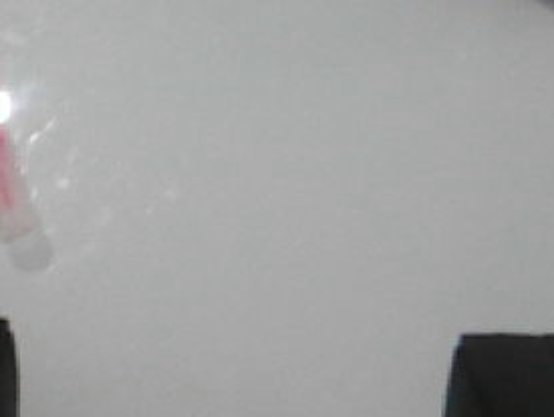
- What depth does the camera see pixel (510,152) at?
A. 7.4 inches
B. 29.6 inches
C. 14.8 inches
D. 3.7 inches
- C. 14.8 inches
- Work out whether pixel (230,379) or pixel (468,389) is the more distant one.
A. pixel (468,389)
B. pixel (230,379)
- B. pixel (230,379)
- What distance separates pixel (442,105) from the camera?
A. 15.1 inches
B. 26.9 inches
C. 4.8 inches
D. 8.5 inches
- A. 15.1 inches
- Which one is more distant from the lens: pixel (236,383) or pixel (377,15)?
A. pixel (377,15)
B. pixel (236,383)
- A. pixel (377,15)
